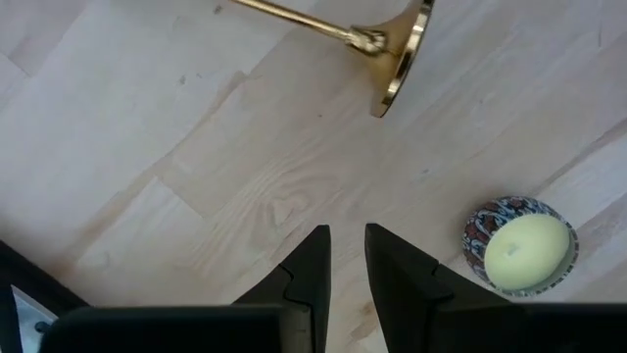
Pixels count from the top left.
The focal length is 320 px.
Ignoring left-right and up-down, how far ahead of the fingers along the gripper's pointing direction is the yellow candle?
~7.6 cm
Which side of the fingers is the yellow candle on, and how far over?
right: 12.3 cm
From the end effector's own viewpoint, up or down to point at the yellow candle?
down
